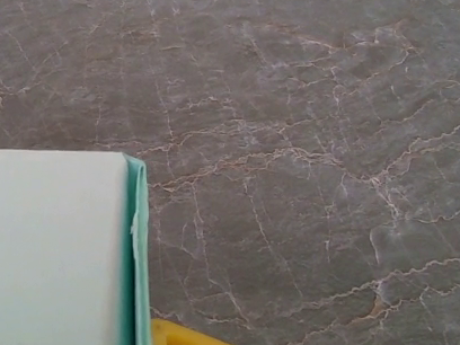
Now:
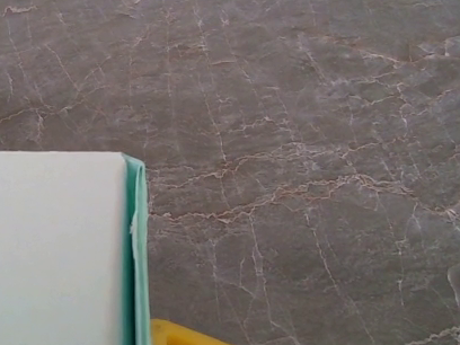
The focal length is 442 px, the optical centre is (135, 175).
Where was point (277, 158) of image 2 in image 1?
[220, 133]
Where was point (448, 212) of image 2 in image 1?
[372, 180]
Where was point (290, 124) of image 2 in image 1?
[232, 103]
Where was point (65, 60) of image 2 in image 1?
[25, 45]
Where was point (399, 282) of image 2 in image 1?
[326, 242]
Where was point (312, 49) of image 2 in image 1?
[256, 35]
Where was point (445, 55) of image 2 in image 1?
[375, 42]
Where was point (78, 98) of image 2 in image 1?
[36, 80]
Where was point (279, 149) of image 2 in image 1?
[221, 125]
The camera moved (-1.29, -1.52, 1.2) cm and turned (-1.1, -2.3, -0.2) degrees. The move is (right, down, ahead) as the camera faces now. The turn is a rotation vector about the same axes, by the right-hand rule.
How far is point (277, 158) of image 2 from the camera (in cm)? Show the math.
Match in image 1: (220, 133)
Lens distortion: small
With the camera's turn undone = (220, 133) rotated by (1.1, 2.3, 0.2) degrees = (239, 124)
Shift in x = 239 - 277 = -38 px
Pixels from centre = 239 - 135 = 104 px
Depth = (focal length · move right - pixels from centre · move ahead) / shift = (442 · (-1.29) - 104 · 1.2) / (-38) = (-570.18 - 124.8) / (-38) = -694.98 / (-38) = 18.3 cm
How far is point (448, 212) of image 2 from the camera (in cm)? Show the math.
Match in image 1: (372, 180)
Lens distortion: small
With the camera's turn undone = (372, 180) rotated by (1.1, 2.3, 0.2) degrees = (395, 172)
Shift in x = 395 - 448 = -53 px
Pixels from centre = 395 - 135 = 260 px
Depth = (focal length · move right - pixels from centre · move ahead) / shift = (442 · (-1.29) - 260 · 1.2) / (-53) = (-570.18 - 312) / (-53) = -882.18 / (-53) = 16.6 cm
